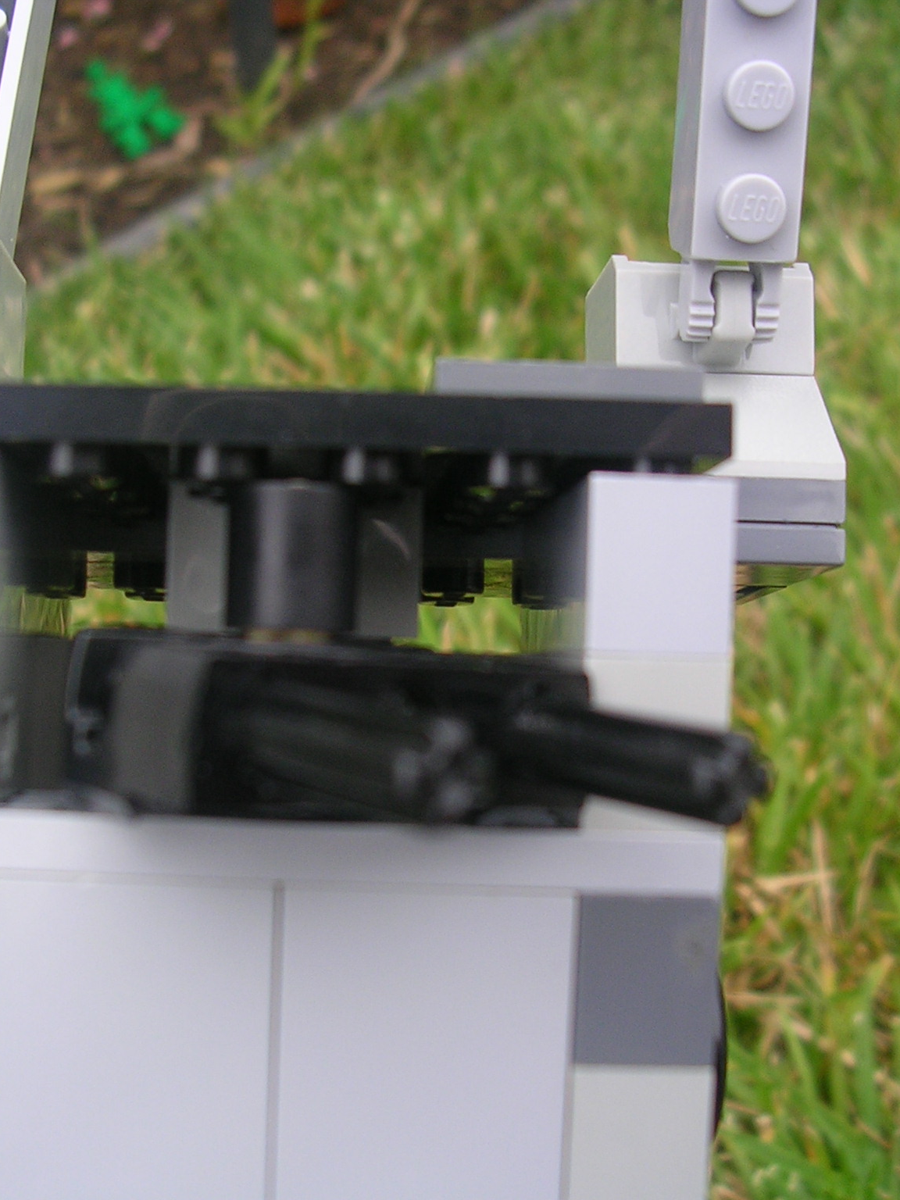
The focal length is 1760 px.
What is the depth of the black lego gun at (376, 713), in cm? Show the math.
Edges: (67, 718), (762, 767)
Real size ~ 4.0 cm
Apparent size = sqrt((762 - 67)**2 + (767 - 718)**2) = 697 px
Distance from the camera = focal length * real size / apparent size = 1760 * 4.0 / 697 = 10.1 cm
